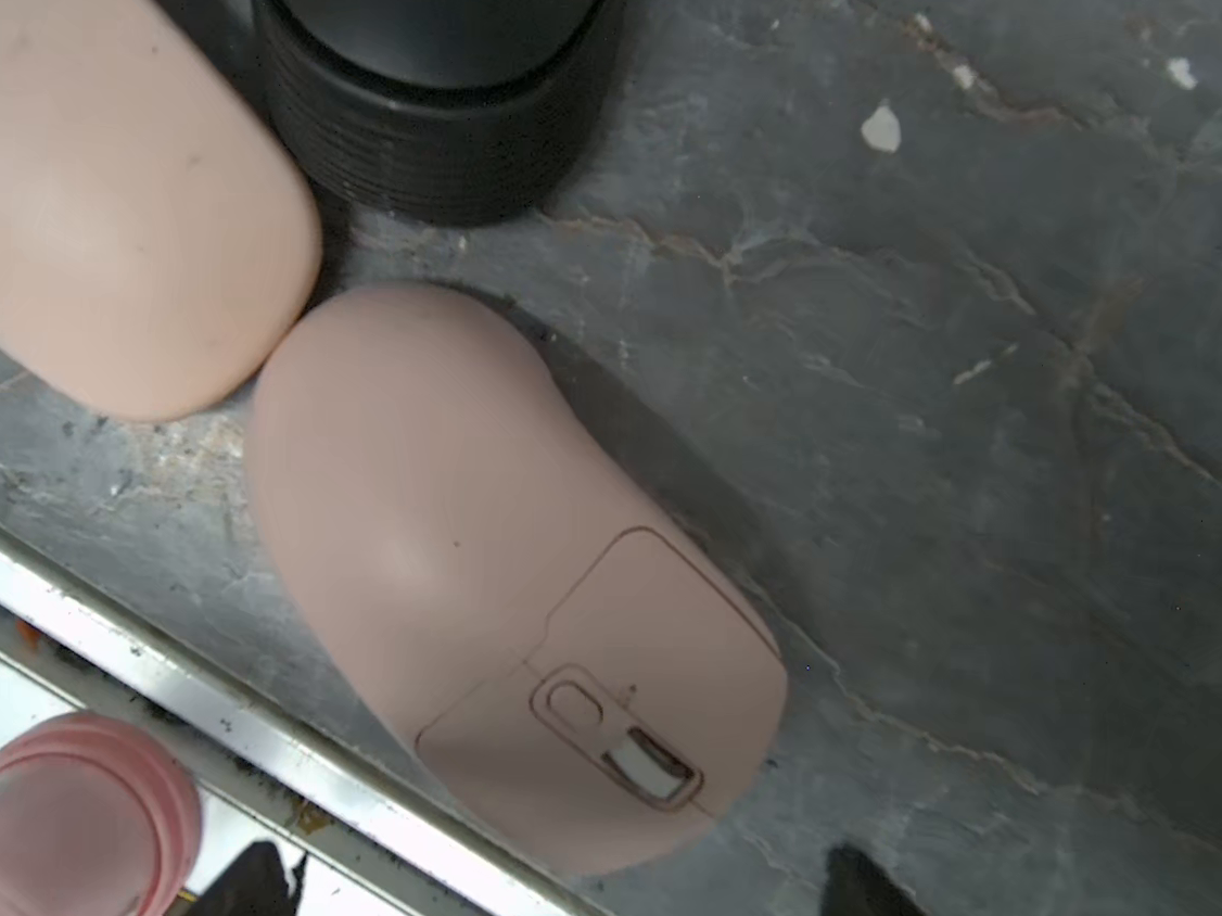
how long is the pink mouse at (520, 613)
A) 4.3 in
B) 6.8 in
A
Is the pink mouse at (520, 613)'s width under 0.87 in?
A) Yes
B) No
B
what is distance of the pink mouse at (520, 613) to the camera
A) 2.2 in
B) 4.4 in
B
